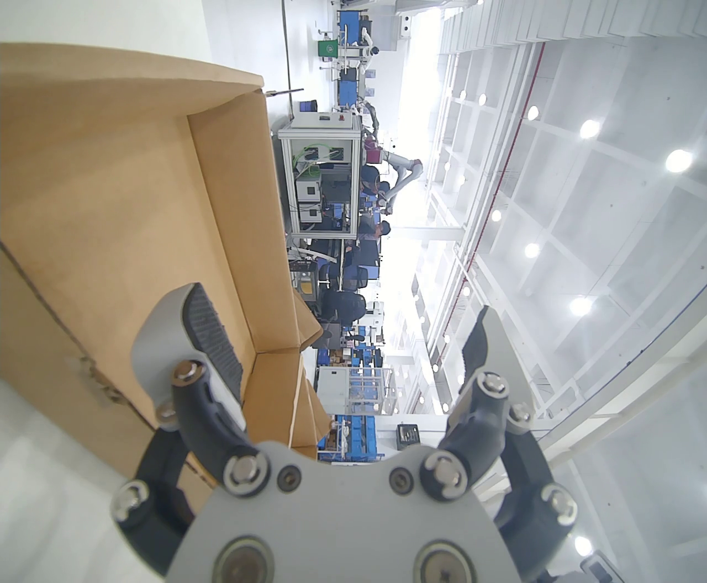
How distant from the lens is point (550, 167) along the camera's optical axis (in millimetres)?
2673

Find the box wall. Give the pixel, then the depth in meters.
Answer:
[111,221], 0.140 meters

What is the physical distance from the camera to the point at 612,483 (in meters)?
1.969

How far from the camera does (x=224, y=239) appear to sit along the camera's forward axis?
0.272 meters

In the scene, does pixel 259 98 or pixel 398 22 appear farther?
pixel 398 22

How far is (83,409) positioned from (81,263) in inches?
2.88

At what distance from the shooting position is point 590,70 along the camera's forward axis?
80.46 inches

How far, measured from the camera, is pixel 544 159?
2.739m

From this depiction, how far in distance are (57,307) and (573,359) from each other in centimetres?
336.9

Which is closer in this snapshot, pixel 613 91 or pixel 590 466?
pixel 613 91

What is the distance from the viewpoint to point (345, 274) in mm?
3782

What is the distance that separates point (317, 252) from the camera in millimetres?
3524

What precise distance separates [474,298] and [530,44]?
10.162ft

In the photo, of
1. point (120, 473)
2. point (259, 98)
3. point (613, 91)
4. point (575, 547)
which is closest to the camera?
point (120, 473)

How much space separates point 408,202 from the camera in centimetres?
501.7

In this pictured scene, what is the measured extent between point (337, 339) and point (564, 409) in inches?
129.90

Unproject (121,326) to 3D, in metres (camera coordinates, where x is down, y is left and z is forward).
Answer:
(0.018, 0.130, 0.149)

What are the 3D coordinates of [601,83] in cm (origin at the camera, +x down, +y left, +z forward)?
(-178.0, -216.7, 195.6)
